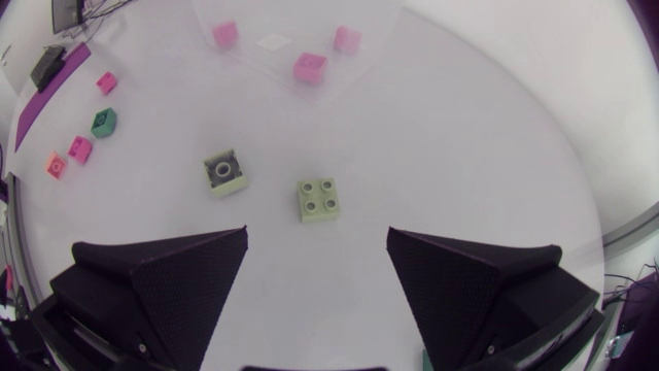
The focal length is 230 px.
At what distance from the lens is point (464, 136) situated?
0.865ft

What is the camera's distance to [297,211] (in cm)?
20.2

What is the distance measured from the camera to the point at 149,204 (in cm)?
18.7

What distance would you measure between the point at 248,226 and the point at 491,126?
0.356 m

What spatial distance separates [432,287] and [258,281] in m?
0.147

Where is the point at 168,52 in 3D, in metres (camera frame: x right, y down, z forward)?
(-0.254, -0.203, 0.292)

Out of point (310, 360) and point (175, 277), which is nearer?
point (175, 277)

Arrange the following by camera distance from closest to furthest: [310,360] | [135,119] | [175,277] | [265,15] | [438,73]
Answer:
[175,277] < [310,360] < [265,15] < [135,119] < [438,73]

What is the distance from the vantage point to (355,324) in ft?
0.536

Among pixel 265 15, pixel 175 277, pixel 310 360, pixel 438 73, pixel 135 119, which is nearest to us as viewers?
pixel 175 277

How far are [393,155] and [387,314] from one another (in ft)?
0.517

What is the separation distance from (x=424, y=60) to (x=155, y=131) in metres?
0.406

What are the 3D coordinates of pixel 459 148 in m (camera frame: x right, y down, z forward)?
(0.173, -0.031, 0.253)

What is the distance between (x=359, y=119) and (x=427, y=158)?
0.088m

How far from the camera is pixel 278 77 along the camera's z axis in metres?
0.271

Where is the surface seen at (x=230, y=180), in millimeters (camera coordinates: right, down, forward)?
(-75, 6, 185)

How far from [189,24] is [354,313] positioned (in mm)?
521

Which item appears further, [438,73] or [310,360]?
[438,73]

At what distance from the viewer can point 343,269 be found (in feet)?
0.602

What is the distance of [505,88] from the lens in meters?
0.345

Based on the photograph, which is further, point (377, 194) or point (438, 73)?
point (438, 73)

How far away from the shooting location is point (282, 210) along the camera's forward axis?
0.659 feet

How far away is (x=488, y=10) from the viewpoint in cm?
31.5
